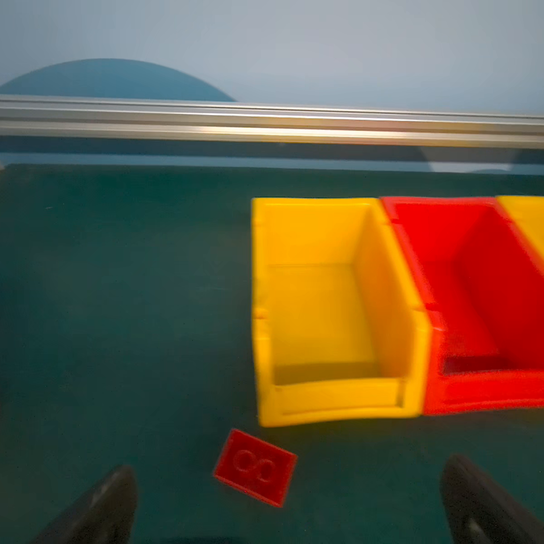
Q1. Need the small red plastic brick at (255, 466)'s length. (Unit: cm)
A1. ~5.1 cm

